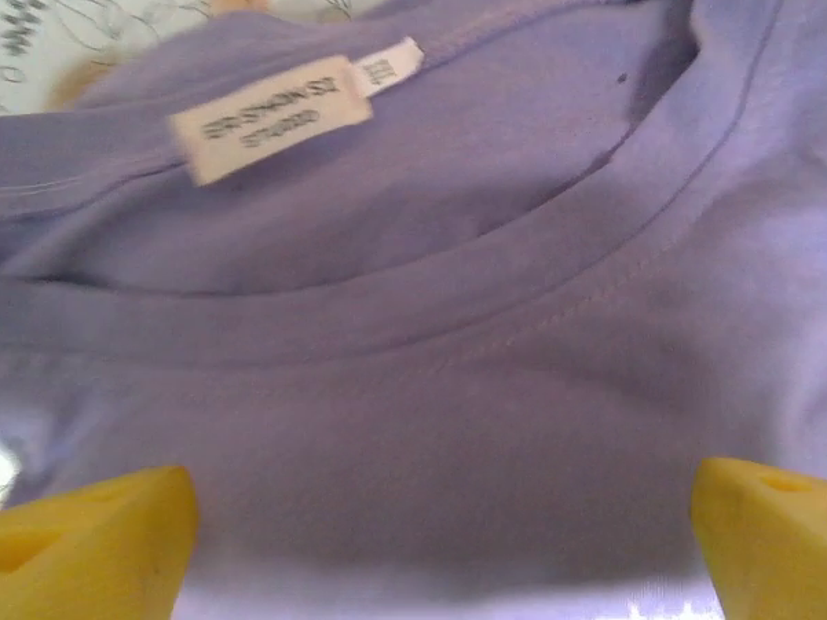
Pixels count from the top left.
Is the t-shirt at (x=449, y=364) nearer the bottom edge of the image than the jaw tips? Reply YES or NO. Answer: NO.
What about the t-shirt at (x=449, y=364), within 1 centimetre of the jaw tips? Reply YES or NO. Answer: NO.
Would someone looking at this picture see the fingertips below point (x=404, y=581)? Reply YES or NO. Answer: NO.
